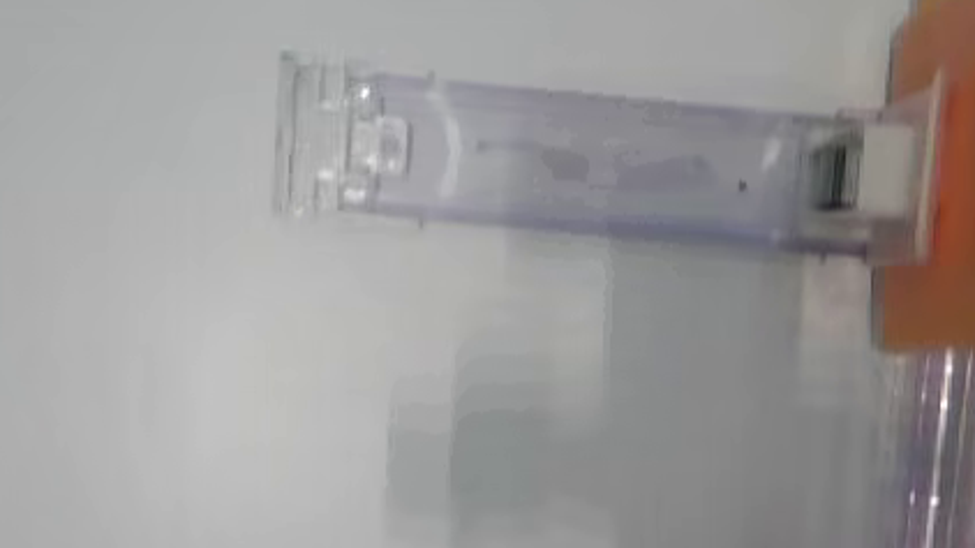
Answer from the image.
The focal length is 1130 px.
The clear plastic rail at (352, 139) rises four centimetres from the tabletop.
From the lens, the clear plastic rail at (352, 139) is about twenty-nine centimetres away.
